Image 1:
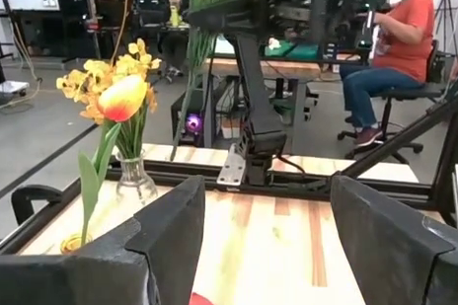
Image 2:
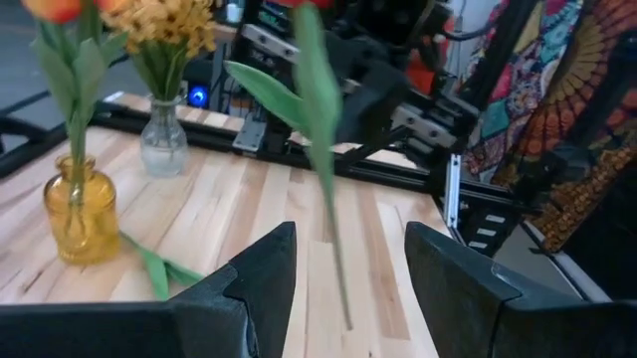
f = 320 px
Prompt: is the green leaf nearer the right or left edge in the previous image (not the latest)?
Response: Left.

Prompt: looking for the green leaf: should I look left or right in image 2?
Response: Left.

